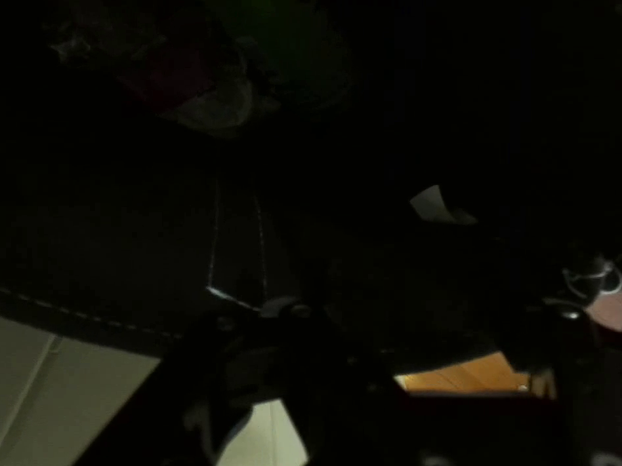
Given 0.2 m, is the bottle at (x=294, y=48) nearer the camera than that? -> no
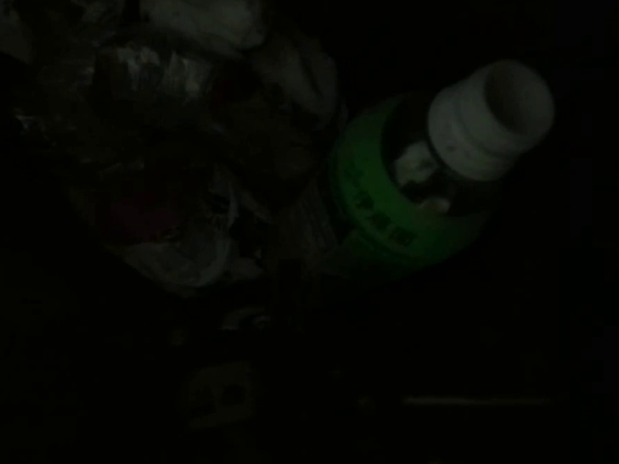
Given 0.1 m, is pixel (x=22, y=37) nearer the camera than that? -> no
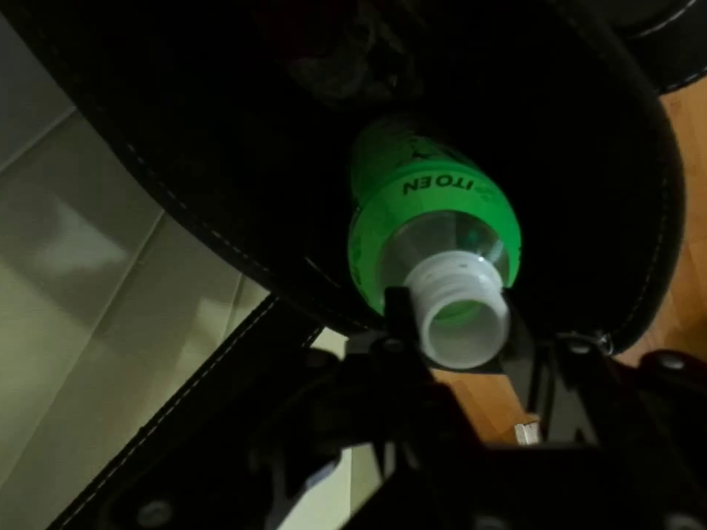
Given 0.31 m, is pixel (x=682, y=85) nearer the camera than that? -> yes
